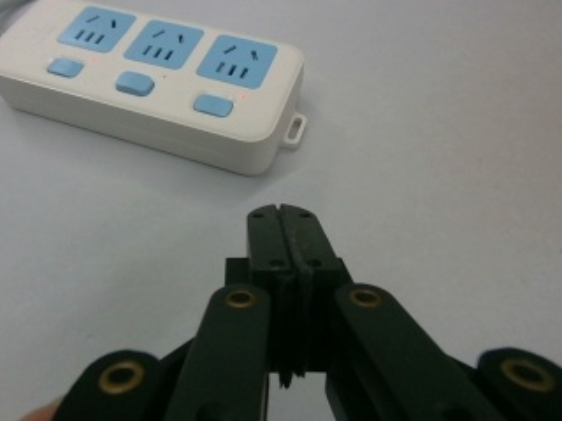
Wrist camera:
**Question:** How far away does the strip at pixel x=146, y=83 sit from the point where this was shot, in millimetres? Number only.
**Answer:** 182

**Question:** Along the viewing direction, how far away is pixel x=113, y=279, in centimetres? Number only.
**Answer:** 16.7

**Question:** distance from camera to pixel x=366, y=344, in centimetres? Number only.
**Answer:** 6.1

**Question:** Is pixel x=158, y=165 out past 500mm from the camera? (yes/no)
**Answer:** no

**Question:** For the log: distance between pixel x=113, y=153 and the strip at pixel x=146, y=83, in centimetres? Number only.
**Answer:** 4.4

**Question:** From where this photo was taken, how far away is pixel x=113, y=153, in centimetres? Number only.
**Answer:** 20.0

